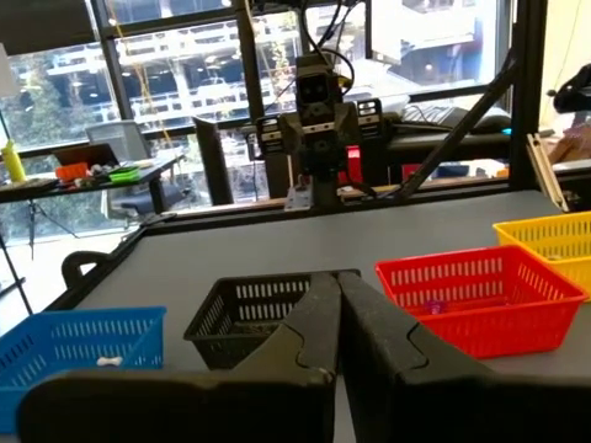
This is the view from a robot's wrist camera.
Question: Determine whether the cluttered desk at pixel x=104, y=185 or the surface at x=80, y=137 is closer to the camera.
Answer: The cluttered desk at pixel x=104, y=185

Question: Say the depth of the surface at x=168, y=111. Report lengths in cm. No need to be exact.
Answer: 304 cm

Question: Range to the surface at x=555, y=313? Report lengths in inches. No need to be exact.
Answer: 13 in

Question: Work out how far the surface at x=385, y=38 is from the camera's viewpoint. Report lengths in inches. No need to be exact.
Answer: 41 in

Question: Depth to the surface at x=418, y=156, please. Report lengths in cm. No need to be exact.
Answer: 105 cm

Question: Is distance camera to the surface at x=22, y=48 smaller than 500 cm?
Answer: Yes

